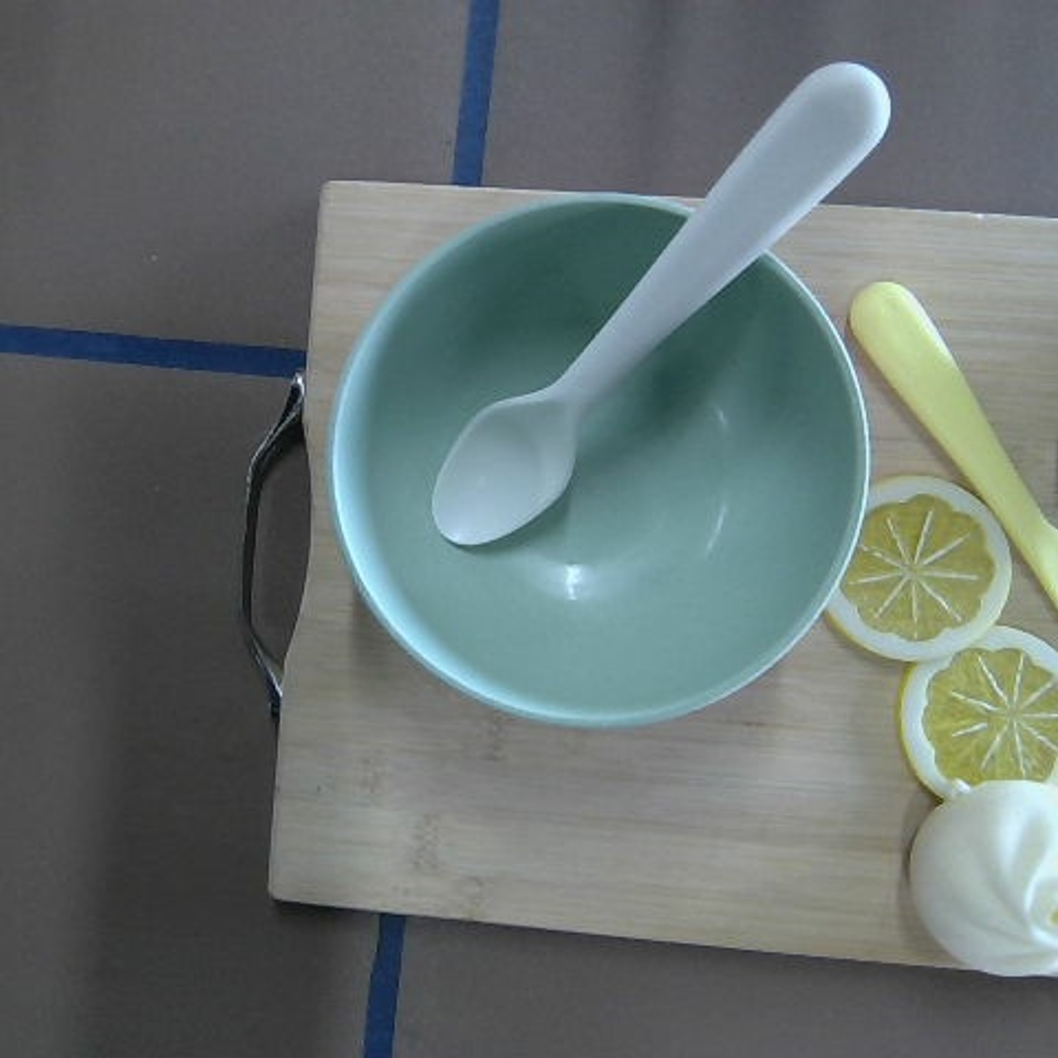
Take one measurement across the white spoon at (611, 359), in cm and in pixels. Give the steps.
True span ~ 16.0 cm
Opposite edges: (442, 533), (881, 83)
Span in the image = sqrt((881 - 442)**2 + (533 - 83)**2) = 629 px
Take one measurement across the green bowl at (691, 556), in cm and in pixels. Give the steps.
True span ~ 13.6 cm
Opposite edges: (363, 337), (833, 589)
Span in the image = sqrt((833 - 363)**2 + (589 - 337)**2) = 533 px
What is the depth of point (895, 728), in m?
0.326
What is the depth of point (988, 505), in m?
0.323
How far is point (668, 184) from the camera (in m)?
0.341
